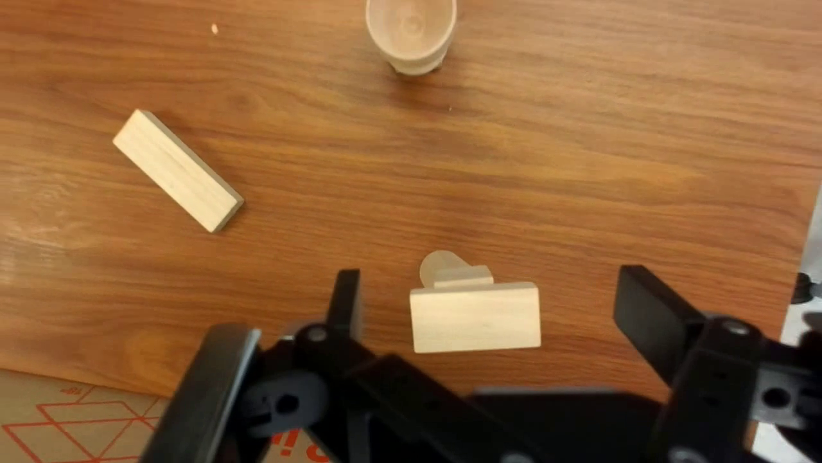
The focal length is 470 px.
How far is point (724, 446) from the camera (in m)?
0.072
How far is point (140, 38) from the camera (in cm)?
32.9
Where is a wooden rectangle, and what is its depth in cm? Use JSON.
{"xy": [146, 142], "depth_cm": 31.8}
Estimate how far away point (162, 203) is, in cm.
34.3
